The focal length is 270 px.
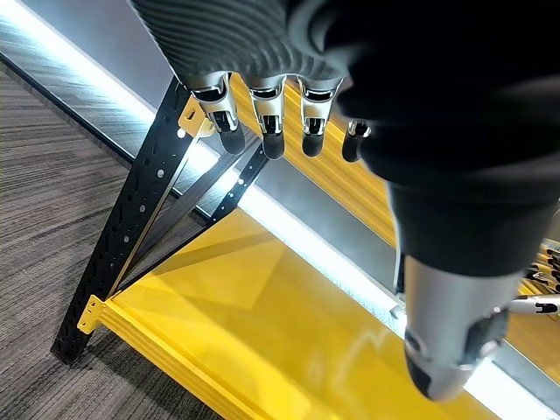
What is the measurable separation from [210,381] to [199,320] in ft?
0.304

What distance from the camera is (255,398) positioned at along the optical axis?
0.397m

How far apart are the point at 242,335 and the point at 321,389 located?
0.170m

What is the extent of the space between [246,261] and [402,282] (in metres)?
0.565

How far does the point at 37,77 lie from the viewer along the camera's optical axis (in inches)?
37.12

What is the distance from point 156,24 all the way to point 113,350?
0.613 metres

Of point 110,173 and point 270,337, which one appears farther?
point 110,173

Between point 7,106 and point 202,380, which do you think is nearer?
point 202,380

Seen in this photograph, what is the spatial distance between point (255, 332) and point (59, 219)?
1.845ft

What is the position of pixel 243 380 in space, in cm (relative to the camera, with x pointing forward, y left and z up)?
(40.7, 6.5, -23.3)

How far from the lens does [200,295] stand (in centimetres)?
47.5

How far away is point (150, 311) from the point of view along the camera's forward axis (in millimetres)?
402

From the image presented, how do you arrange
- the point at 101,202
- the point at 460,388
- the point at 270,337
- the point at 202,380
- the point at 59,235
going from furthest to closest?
the point at 101,202, the point at 59,235, the point at 270,337, the point at 202,380, the point at 460,388

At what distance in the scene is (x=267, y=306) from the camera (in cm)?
55.2

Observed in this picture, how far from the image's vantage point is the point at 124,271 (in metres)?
0.367

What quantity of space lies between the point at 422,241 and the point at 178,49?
0.083 m

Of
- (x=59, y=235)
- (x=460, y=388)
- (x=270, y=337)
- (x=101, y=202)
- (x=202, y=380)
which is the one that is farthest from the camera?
(x=101, y=202)

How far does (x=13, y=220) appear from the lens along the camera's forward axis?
58.8 cm

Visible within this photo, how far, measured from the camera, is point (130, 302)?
15.54 inches

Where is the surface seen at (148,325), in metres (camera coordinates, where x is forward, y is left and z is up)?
(0.386, 0.197, -0.143)

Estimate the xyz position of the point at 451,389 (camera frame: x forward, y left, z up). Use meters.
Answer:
(0.077, -0.047, -0.047)

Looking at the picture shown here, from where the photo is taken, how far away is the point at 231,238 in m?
0.654
